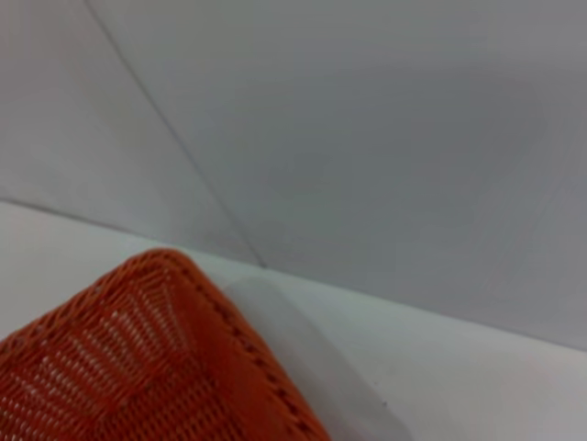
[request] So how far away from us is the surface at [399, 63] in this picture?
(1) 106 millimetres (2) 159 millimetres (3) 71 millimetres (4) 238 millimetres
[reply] 4
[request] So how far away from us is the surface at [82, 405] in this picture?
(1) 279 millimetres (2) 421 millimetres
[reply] 2
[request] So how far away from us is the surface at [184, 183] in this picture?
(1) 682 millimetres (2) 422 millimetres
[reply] 2
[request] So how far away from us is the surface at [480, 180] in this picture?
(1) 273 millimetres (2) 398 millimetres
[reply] 1
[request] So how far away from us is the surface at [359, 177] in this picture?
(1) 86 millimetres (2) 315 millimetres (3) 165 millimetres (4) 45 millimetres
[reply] 2
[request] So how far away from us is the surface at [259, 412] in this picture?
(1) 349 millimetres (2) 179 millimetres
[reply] 1
